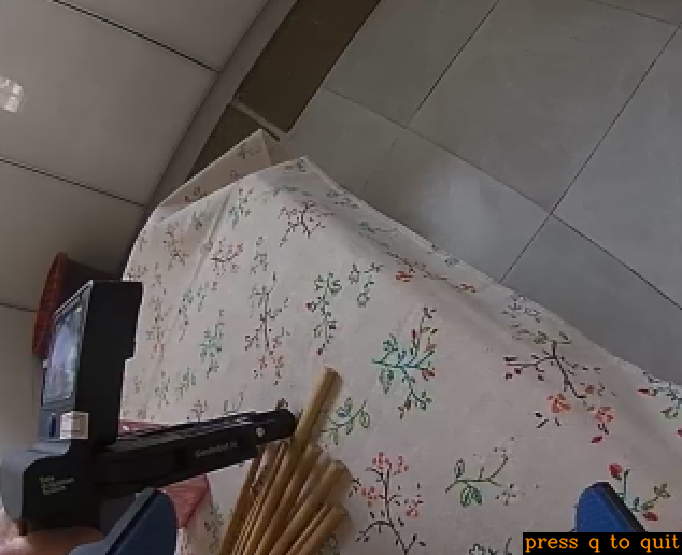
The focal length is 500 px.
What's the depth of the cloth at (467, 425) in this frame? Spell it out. twenty-two centimetres
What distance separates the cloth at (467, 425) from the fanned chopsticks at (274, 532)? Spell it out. sixteen centimetres
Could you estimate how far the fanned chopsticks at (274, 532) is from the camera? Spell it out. twenty-nine centimetres
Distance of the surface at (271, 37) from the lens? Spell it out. one hundred twenty-one centimetres
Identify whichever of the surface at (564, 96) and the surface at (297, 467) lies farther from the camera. the surface at (564, 96)
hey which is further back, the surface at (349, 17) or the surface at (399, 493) the surface at (349, 17)
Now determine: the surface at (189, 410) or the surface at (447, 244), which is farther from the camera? the surface at (447, 244)
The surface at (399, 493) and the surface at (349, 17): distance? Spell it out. ninety-nine centimetres
